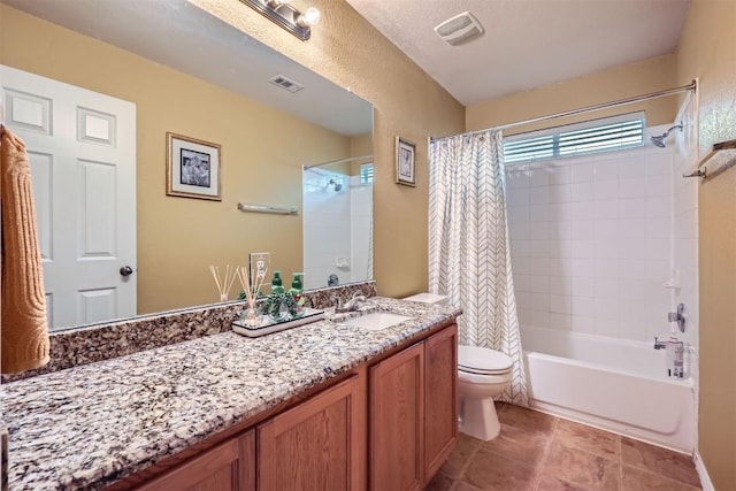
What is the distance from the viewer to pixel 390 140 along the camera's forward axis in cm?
214

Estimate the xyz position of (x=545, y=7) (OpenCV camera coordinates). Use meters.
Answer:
(0.96, -1.29, 1.82)

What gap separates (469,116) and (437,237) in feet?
4.43

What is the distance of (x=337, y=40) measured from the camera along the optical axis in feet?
5.82

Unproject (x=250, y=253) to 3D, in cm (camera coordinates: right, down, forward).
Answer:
(-48, 3, 138)

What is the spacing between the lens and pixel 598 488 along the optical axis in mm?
1562

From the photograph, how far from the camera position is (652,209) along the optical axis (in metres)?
2.44

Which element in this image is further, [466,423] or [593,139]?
[593,139]

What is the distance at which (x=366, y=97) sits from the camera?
1.96m

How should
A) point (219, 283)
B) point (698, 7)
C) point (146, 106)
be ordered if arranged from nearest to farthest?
point (146, 106)
point (219, 283)
point (698, 7)

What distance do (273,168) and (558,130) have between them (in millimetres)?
2393

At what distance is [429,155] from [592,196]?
4.46 ft

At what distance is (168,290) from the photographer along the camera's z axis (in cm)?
114

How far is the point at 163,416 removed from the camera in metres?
0.65

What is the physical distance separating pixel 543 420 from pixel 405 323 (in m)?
1.43

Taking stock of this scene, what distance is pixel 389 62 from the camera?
2141 millimetres

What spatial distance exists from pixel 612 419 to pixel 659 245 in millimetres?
1292

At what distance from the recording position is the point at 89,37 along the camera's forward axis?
38.1 inches

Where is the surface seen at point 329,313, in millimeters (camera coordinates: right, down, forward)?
(-180, 317, 1574)

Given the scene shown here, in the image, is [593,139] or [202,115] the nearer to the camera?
[202,115]

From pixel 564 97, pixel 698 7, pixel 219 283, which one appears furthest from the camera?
pixel 564 97

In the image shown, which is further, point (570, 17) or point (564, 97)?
point (564, 97)

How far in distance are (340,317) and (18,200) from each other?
1133 millimetres
